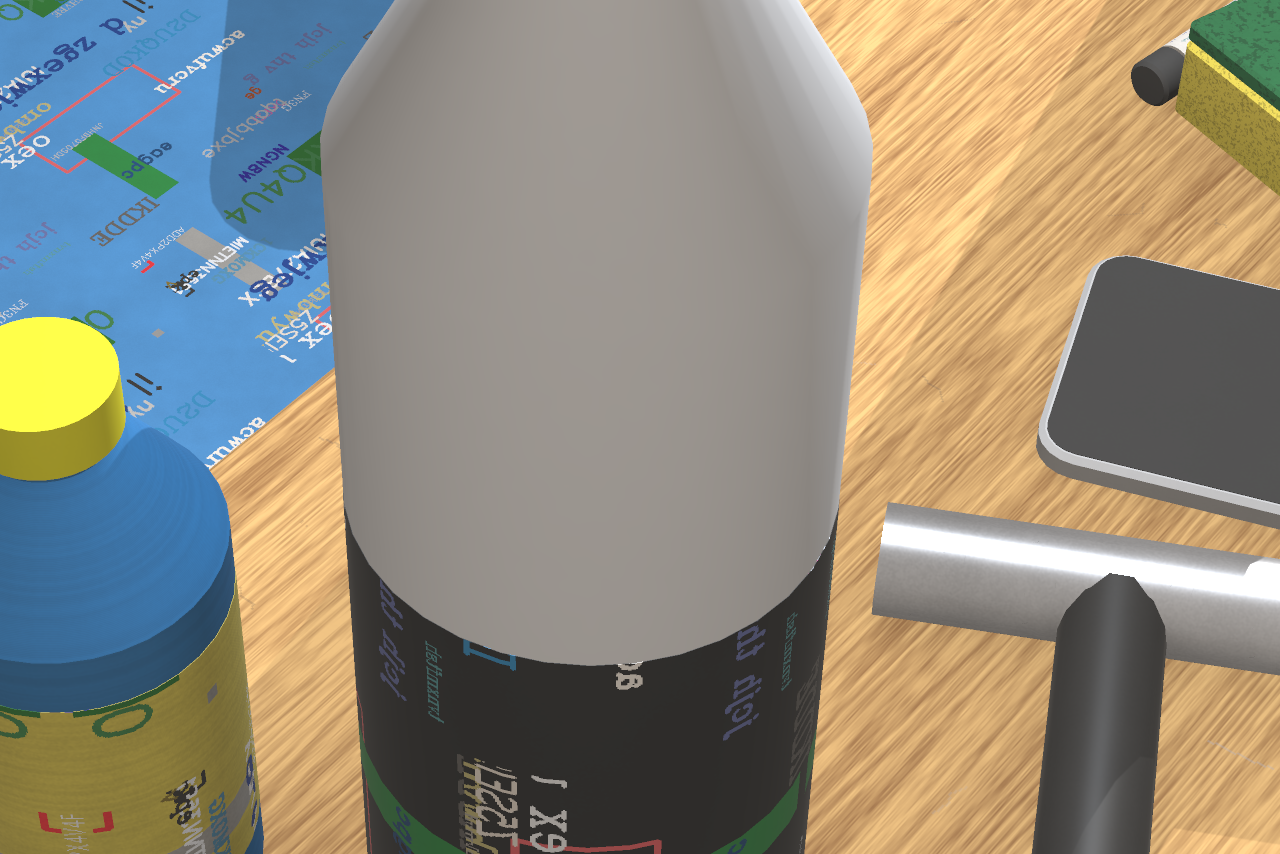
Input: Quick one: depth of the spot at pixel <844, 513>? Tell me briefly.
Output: Close to 0.761 m.
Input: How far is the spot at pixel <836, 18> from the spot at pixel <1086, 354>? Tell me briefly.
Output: Approximately 0.153 m.
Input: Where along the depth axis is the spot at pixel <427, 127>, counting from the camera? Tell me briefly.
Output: Roughly 0.471 m from the viewpoint.
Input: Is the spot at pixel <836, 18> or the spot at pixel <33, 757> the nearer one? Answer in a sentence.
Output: I'd say the spot at pixel <33, 757>.
